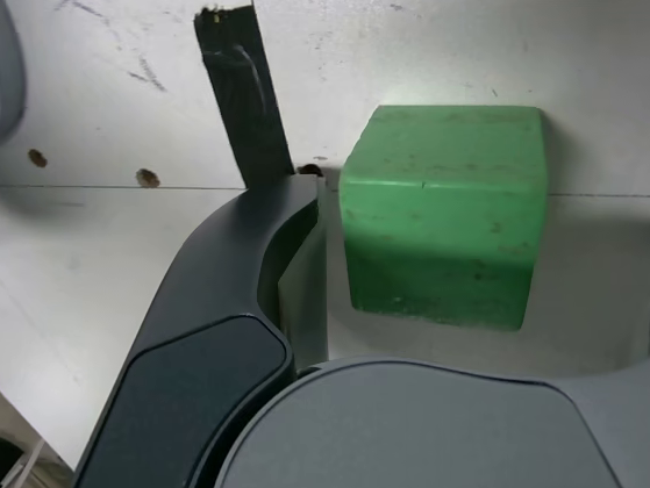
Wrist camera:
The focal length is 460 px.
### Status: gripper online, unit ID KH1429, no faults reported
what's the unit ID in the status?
KH1429

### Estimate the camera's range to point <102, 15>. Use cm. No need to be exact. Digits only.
12

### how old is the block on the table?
Can't tell the block's age from a photo.

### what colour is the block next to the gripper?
Green

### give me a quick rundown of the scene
A scuffed block sits on a pale, marked surface with a seam running across it and a few small holes. A strip of dark tape runs up from near the seam, and parts of the gripper fill the lower part of the view.

